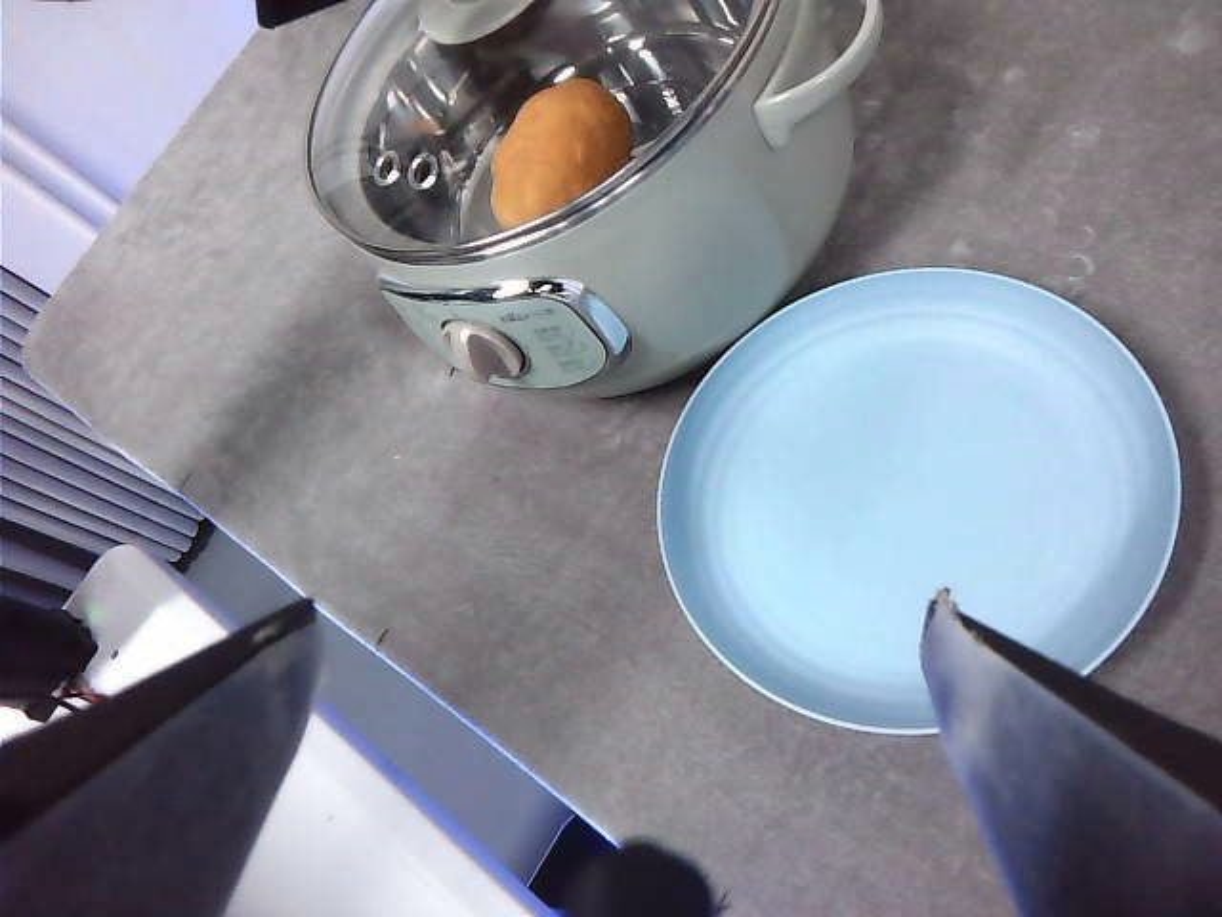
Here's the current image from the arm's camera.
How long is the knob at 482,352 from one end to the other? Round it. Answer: Around 4 centimeters
